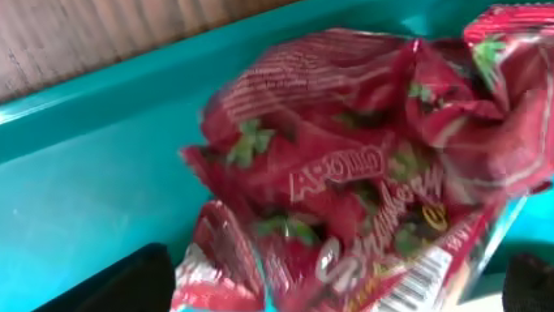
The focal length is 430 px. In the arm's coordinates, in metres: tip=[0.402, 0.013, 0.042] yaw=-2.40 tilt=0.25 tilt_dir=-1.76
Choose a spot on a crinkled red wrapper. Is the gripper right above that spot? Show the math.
Crinkled red wrapper: pixel (381, 135)
Spot straight below the gripper: (336, 267)
Offset right in the picture ≈ 0.013 m
Offset up in the picture ≈ 0.026 m
Picture right, in the arm's axes = (cos(yaw), sin(yaw)) = (cos(-2.40), sin(-2.40)) = (-0.737, -0.675)
Picture up, in the arm's axes = (-sin(yaw), cos(yaw)) = (0.675, -0.737)
Move = offset right * picture right + offset up * picture up = 0.013 * (-0.737, -0.675) + 0.026 * (0.675, -0.737) = (0.008, -0.028) m
Goal = tip + move = (0.402, 0.013) + (0.008, -0.028) = (0.410, -0.015) m
Distance to move = sqrt(0.008^2 + (-0.028)^2) = 0.029 m
Lined up (within 0.02 m)? 0.029 >= 0.02, so no
